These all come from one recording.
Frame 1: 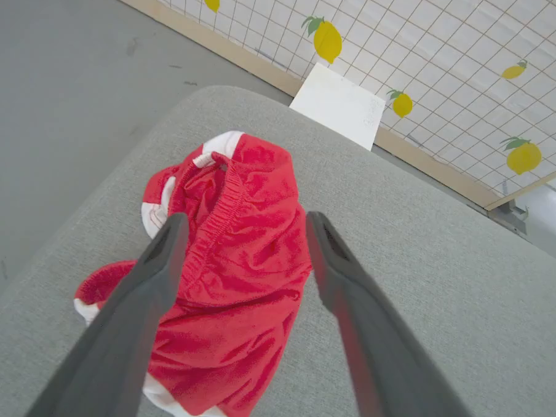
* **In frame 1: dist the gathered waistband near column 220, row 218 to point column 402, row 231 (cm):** 22.3
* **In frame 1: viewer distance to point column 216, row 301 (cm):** 20.8
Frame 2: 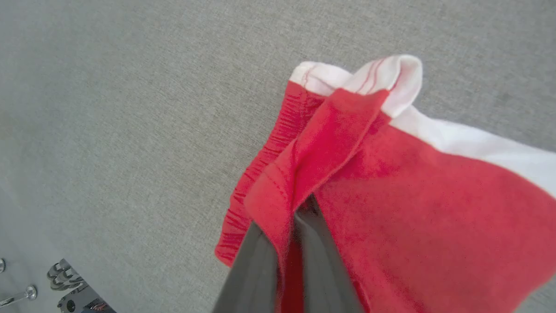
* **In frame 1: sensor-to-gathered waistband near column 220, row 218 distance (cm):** 22.5
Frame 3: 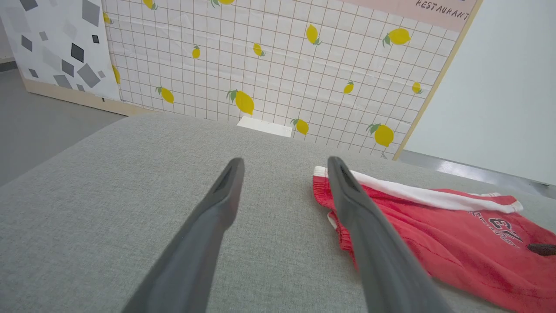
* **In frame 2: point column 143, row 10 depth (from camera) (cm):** 20.0
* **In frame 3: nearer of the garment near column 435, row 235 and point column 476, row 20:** garment near column 435, row 235
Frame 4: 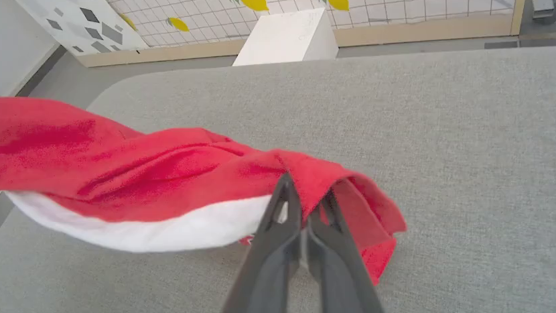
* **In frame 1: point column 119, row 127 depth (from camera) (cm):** 70.1
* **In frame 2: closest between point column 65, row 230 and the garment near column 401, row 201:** garment near column 401, row 201
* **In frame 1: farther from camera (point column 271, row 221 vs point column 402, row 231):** point column 402, row 231
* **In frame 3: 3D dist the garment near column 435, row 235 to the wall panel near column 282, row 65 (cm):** 71.3
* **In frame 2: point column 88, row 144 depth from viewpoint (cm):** 20.1
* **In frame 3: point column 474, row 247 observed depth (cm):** 20.2
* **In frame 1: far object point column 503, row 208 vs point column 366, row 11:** point column 503, row 208
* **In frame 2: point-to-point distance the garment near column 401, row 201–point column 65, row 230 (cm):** 28.5
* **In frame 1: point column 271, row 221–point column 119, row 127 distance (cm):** 63.8
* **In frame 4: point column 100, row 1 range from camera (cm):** 119.2
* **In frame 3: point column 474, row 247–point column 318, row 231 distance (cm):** 15.8
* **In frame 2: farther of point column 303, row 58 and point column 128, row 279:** point column 128, row 279
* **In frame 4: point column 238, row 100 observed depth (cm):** 45.3
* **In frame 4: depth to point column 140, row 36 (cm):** 130.1
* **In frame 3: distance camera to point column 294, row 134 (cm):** 91.7
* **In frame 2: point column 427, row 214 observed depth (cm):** 12.8
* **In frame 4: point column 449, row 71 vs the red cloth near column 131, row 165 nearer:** red cloth near column 131, row 165
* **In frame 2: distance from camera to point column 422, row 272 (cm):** 12.5
